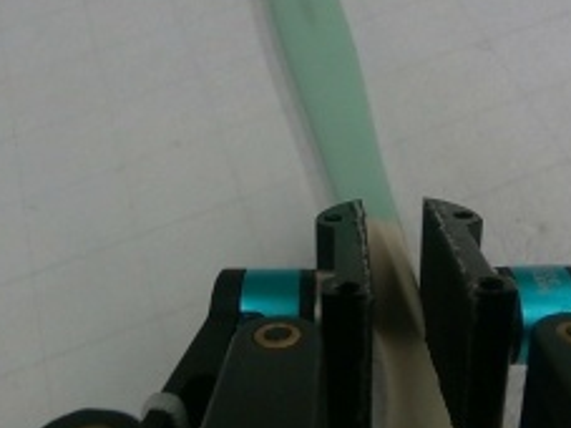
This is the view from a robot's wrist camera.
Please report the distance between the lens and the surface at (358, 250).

about 3.2 in

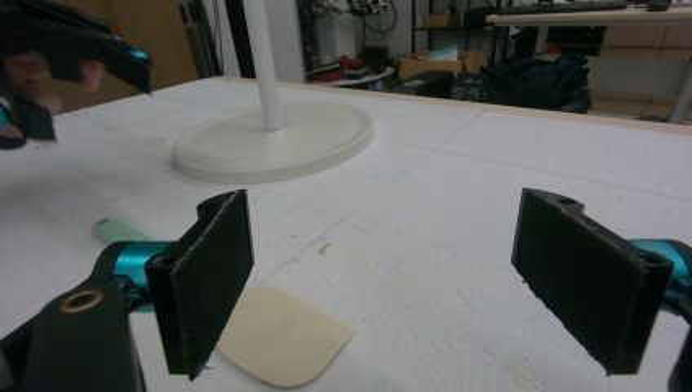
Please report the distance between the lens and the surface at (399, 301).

about 6.8 in

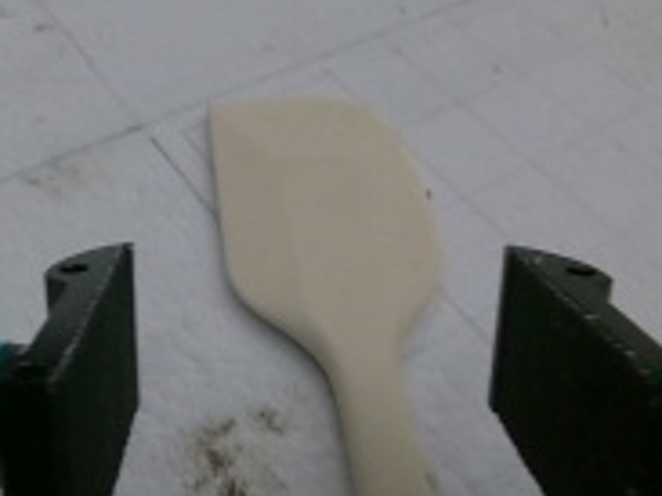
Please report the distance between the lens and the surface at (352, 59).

about 7.8 in

